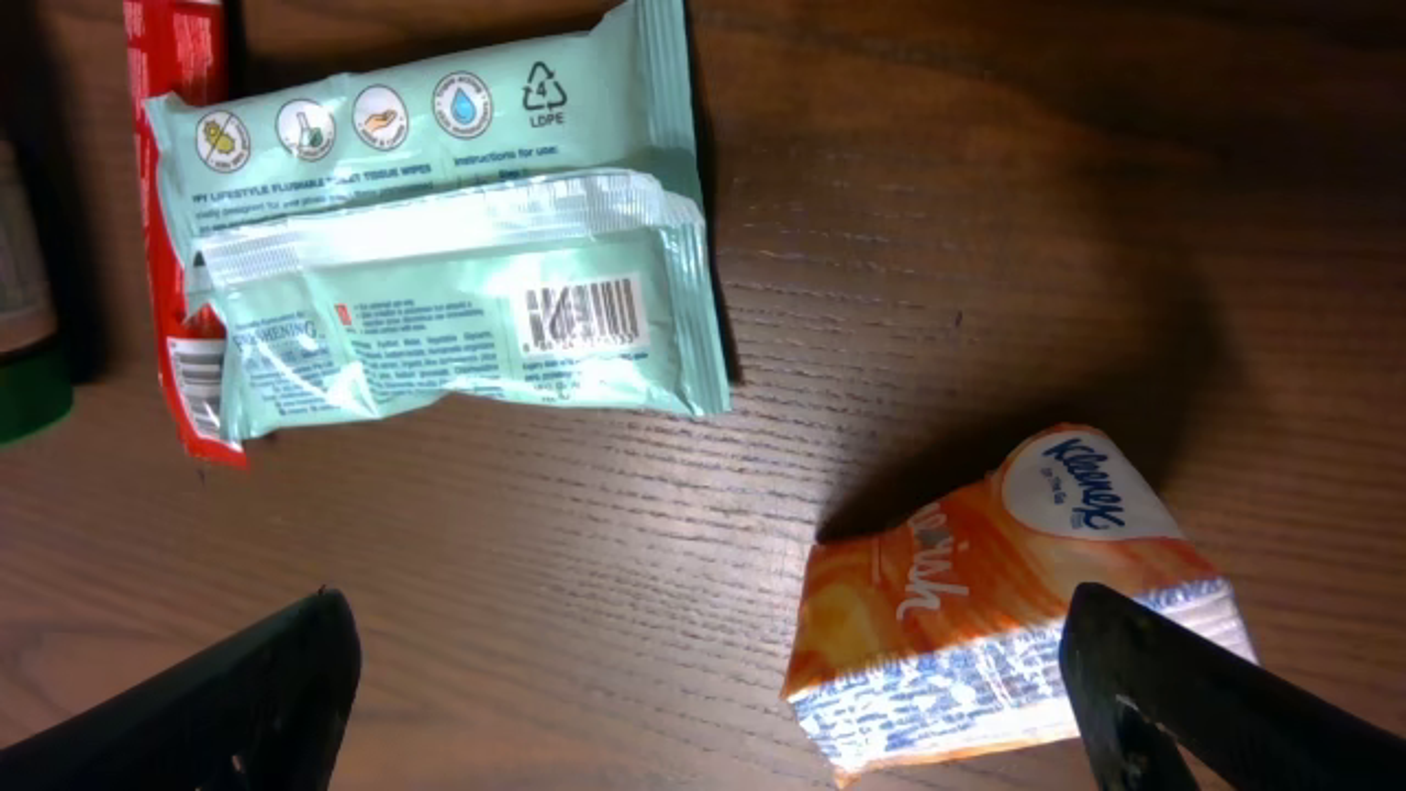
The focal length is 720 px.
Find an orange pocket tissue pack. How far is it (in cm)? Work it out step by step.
Pixel: (925, 684)
Opposite edges: (789, 700), (1178, 532)
Apparent span = √((1178 - 789)² + (700 - 532)²) = 424 px
True span ≈ 6.9 cm
Distance from the camera = focal length · true span / apparent span = 720 · 6.9 / 424 = 11.7 cm
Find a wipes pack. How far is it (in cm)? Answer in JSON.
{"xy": [519, 288], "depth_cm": 15.3}
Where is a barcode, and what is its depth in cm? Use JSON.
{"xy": [198, 354], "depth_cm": 18.7}
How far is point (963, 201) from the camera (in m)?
0.142
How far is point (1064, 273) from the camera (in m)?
0.141
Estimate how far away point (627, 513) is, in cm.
18.6
